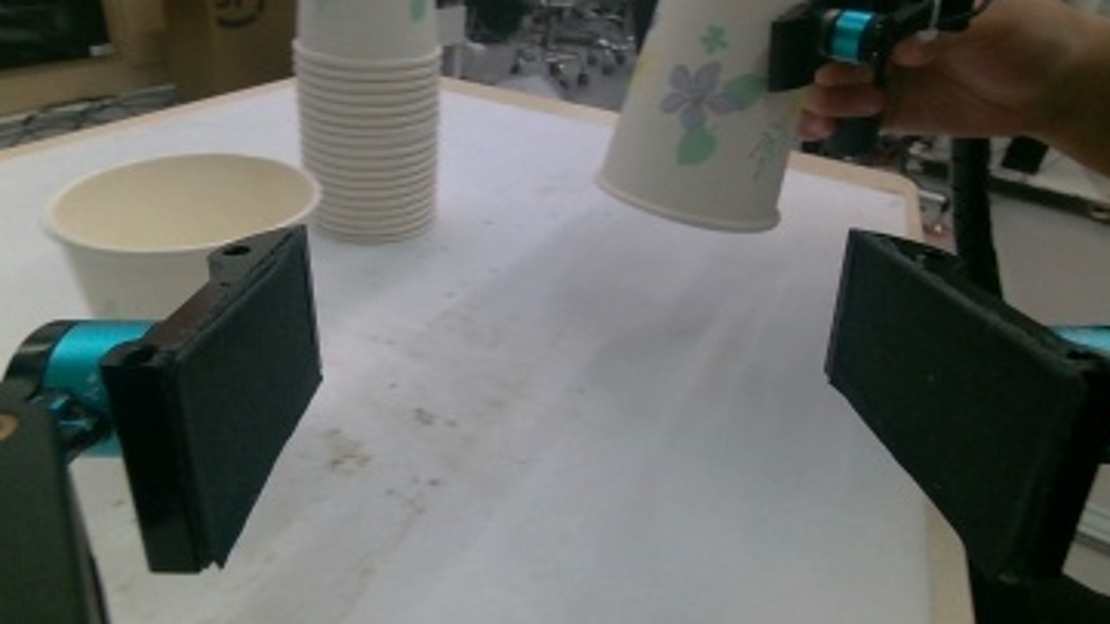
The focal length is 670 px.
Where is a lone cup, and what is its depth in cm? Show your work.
Position in the image: (176, 216)
Edges: (76, 273), (280, 160)
Size in the image = √((280 - 76)² + (273 - 160)²) = 233 px
Physical size ≈ 7.1 cm
Distance from the camera = focal length × physical size / size in the image = 670 × 7.1 / 233 = 20.4 cm
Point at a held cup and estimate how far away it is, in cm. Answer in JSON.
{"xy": [705, 96], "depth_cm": 21.5}
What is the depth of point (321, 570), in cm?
18.2
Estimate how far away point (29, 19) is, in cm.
222.5
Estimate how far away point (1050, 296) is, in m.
1.80
